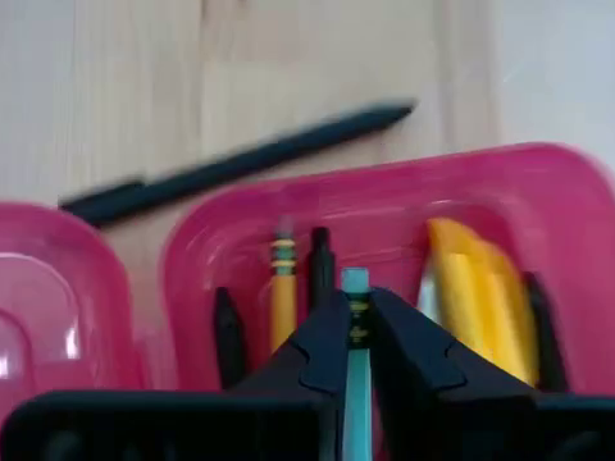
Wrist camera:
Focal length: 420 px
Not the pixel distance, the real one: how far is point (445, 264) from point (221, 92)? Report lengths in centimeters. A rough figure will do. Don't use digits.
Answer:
ten centimetres
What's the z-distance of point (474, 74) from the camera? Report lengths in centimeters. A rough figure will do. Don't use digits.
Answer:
seventeen centimetres
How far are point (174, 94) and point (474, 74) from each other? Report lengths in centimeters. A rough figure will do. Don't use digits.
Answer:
twelve centimetres
